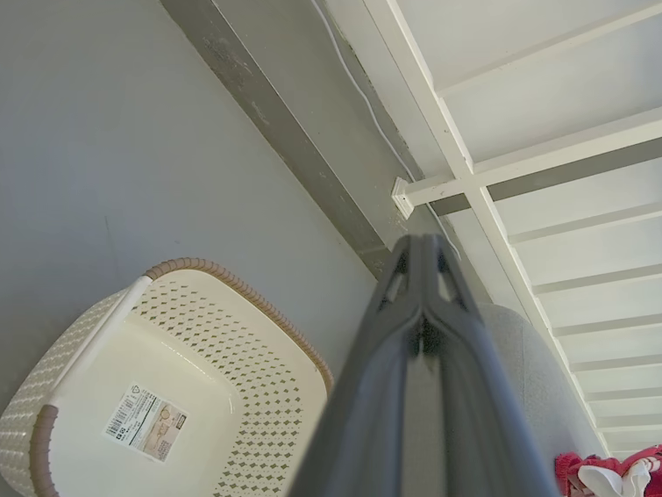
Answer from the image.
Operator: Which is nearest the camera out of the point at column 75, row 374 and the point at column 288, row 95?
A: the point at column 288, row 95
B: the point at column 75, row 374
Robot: B: the point at column 75, row 374
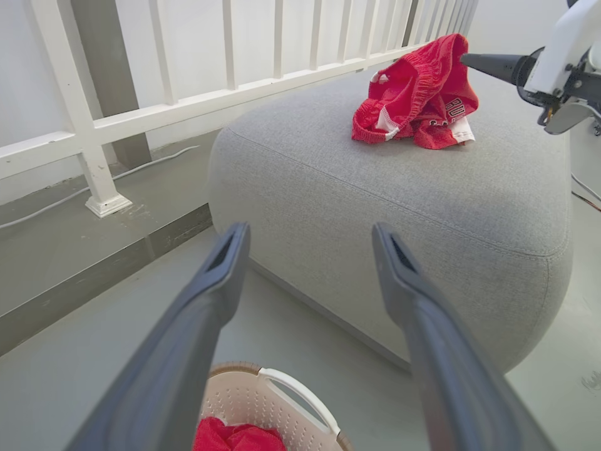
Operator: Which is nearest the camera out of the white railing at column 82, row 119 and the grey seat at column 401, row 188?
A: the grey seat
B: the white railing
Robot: A: the grey seat
